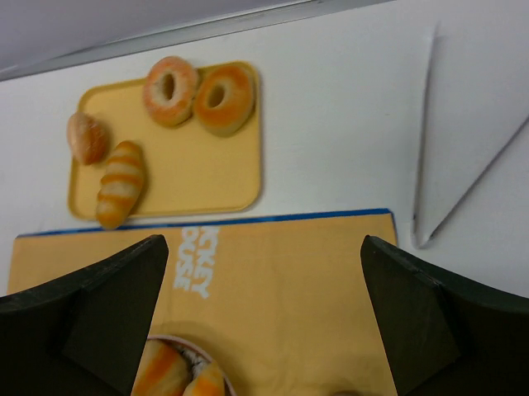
**Which one is more in the foreground, the tray near 201,172 or the braided golden bread roll near 208,384? Answer in a sentence.**
Between the tray near 201,172 and the braided golden bread roll near 208,384, the one that comes first in depth is the braided golden bread roll.

**Is the breadth of the striped croissant-shaped bread near 121,181 smaller than 0.08 m?**
yes

**So how long's the striped croissant-shaped bread near 121,181? A rough figure will do. Answer in a sentence.**
The object referred to as the striped croissant-shaped bread near 121,181 is roughly 0.13 m long.

